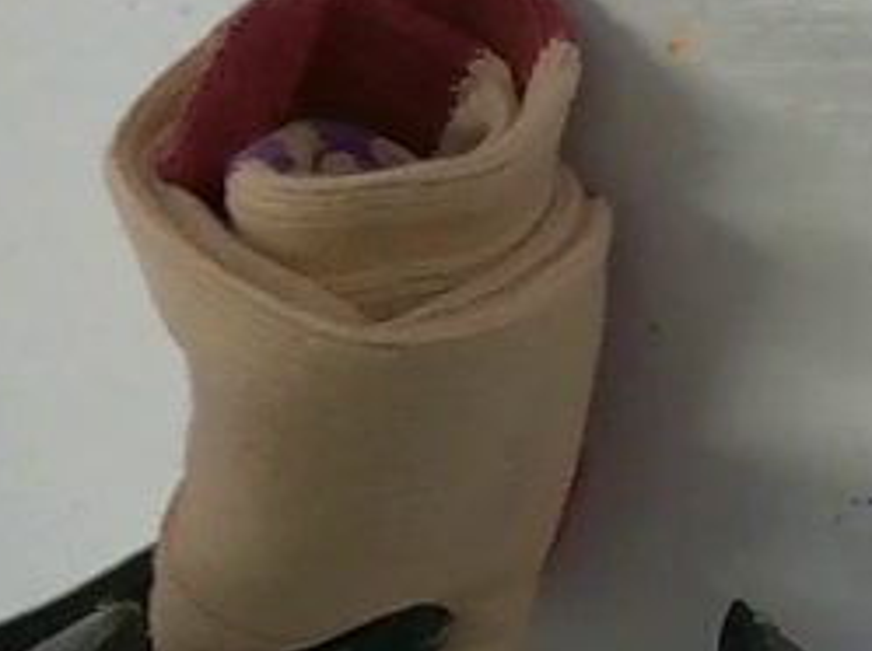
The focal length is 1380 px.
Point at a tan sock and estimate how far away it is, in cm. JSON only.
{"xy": [390, 330], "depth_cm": 14.9}
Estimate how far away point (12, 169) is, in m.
0.294
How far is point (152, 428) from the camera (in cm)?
29.3
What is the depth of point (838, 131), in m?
0.155
